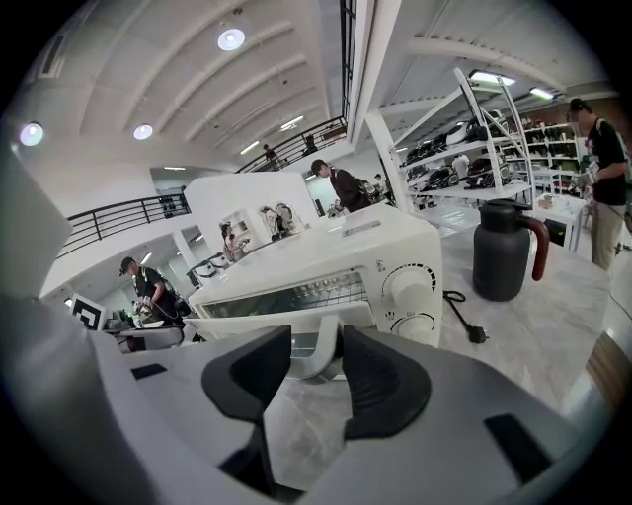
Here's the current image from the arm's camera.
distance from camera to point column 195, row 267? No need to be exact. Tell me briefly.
The camera sees point column 195, row 267 at a depth of 337 centimeters.
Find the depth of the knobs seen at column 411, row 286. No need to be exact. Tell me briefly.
The distance from the camera to the knobs seen at column 411, row 286 is 12 centimeters.
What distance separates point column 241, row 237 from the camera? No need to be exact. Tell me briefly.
The estimated depth of point column 241, row 237 from the camera is 401 centimeters.
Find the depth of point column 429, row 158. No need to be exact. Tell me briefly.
Seen from the camera, point column 429, row 158 lies at a depth of 131 centimeters.
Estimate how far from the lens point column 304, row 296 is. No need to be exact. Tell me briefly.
Looking through the camera, point column 304, row 296 is about 49 centimeters away.
